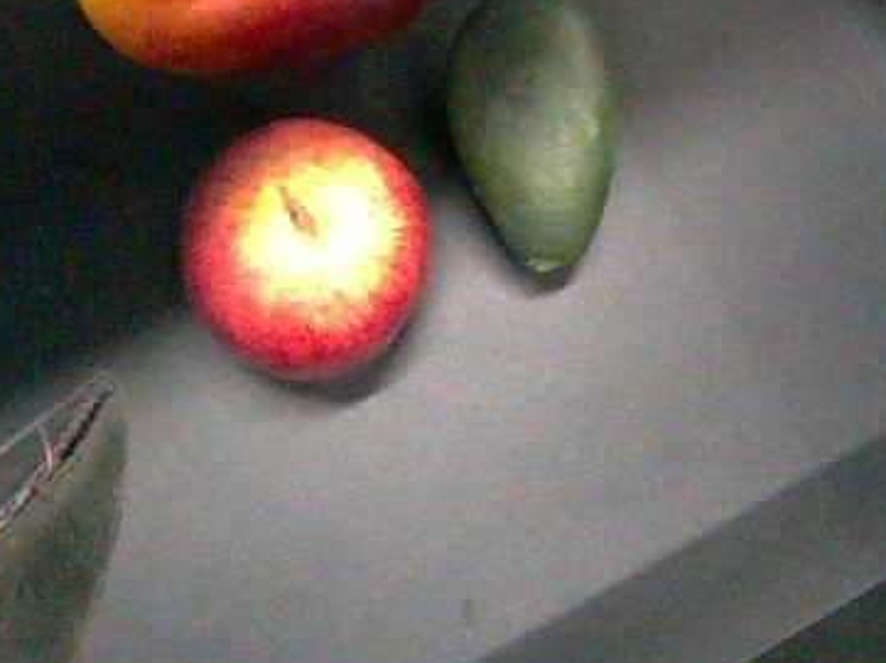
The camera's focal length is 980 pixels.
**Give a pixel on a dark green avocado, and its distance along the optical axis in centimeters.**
(536, 116), 32.5 centimetres

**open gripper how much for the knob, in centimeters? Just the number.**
No knob in view.

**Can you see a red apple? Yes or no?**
Yes.

